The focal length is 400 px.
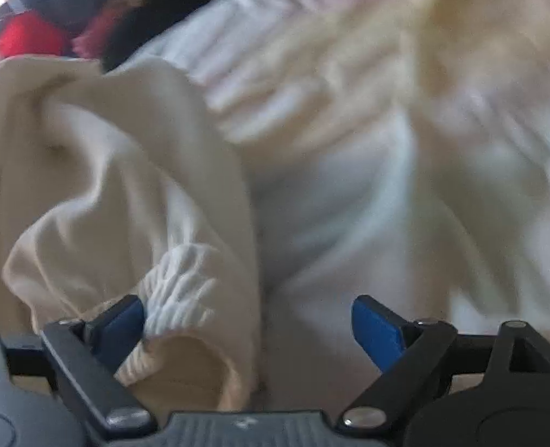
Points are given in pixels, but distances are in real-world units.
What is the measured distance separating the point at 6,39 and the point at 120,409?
4.492ft

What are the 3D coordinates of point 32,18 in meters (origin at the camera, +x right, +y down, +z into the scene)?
(-0.758, -0.646, 0.984)

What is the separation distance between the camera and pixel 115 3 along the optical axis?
122.4 centimetres

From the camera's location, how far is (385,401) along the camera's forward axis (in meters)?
0.064

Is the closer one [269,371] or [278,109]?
[269,371]

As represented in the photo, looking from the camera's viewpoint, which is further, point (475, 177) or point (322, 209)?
point (322, 209)

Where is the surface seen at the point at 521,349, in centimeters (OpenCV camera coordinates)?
(5.8, 3.0, 7.9)

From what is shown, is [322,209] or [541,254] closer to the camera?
[541,254]

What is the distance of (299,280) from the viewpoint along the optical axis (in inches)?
8.52

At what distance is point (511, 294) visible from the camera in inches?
6.15

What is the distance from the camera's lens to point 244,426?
0.058m

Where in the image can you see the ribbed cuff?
[182, 293]

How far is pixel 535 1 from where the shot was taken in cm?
28.6

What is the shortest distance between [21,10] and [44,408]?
63.06 inches

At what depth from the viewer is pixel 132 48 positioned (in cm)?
97.4

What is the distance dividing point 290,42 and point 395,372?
0.405 m

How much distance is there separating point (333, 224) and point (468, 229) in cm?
7.8

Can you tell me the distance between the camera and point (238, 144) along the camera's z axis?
325mm
